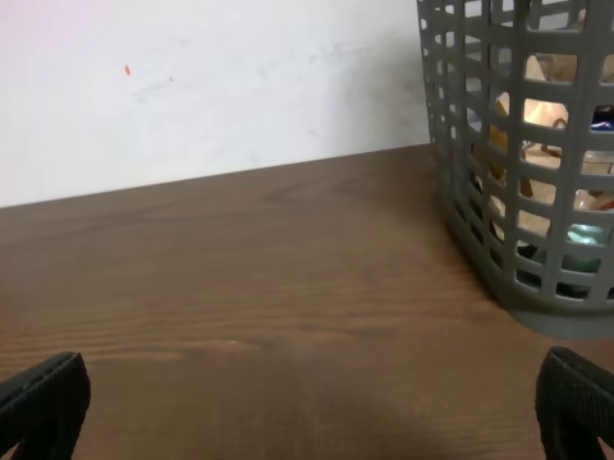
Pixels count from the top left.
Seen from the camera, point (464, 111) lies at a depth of 29.2 centimeters.
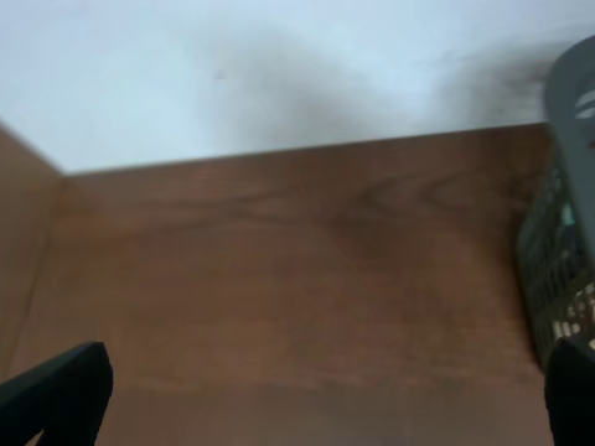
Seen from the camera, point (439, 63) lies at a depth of 49.0 centimeters.
